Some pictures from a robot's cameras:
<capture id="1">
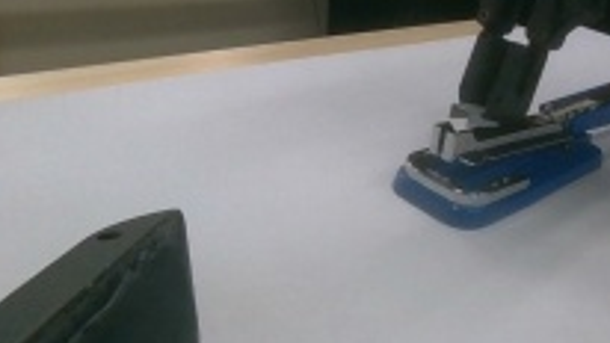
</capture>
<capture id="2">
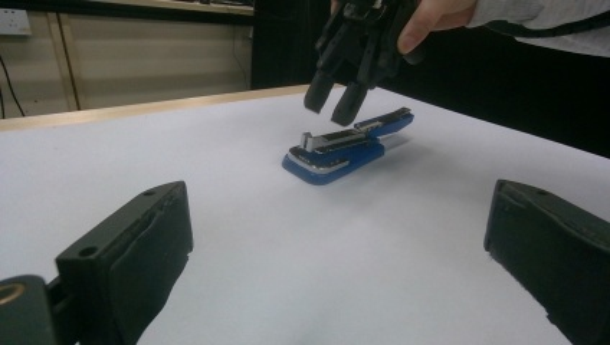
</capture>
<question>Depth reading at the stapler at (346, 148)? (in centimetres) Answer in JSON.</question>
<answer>{"result_cm": 34.1}</answer>
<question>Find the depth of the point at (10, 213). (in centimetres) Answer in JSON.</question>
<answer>{"result_cm": 21.6}</answer>
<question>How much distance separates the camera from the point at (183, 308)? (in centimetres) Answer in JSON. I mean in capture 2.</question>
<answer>{"result_cm": 17.1}</answer>
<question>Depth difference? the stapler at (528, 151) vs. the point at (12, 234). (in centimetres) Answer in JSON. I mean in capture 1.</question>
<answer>{"result_cm": 4.3}</answer>
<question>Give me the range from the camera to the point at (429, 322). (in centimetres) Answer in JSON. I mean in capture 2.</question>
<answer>{"result_cm": 18.3}</answer>
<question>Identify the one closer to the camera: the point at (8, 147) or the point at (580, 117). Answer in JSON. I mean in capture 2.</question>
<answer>{"result": "point at (8, 147)"}</answer>
